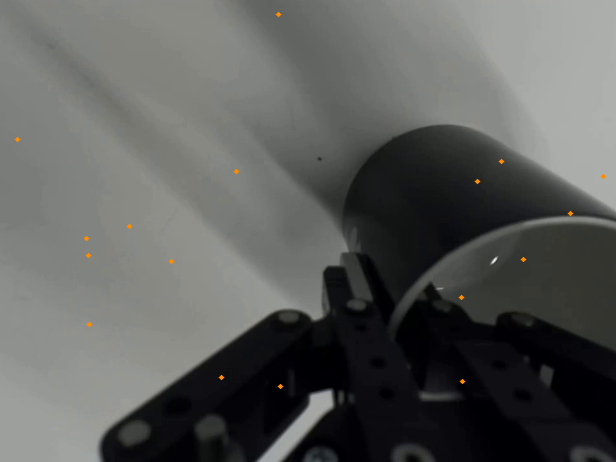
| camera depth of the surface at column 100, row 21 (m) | 0.183 |
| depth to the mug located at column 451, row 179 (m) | 0.152 |
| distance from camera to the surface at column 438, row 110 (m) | 0.202 |
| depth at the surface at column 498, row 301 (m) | 0.213 |
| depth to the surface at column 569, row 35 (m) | 0.190 |
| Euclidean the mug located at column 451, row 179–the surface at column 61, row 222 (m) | 0.180 |
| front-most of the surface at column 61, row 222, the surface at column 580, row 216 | surface at column 580, row 216 |
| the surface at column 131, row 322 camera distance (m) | 0.251 |
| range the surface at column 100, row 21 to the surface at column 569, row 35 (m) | 0.184 |
